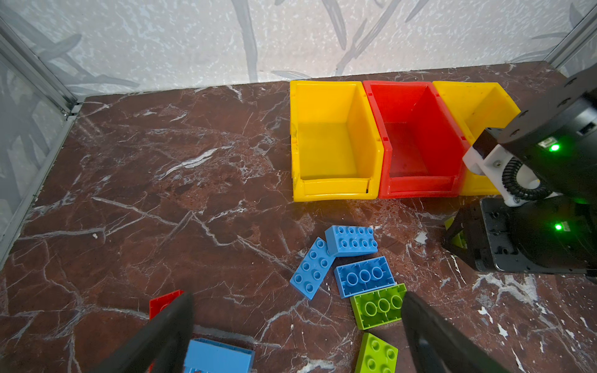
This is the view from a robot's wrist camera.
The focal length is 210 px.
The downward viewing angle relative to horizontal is 59 degrees.
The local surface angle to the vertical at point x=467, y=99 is 2 degrees.
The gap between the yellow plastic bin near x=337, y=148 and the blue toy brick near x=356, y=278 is 0.072 m.
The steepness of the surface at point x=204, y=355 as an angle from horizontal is 2 degrees.
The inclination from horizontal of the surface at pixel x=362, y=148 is 88 degrees.
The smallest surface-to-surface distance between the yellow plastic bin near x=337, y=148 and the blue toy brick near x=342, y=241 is 0.039 m.
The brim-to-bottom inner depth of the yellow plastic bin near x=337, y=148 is 0.077 m.
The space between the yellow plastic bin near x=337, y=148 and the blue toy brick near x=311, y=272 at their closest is 0.049 m.
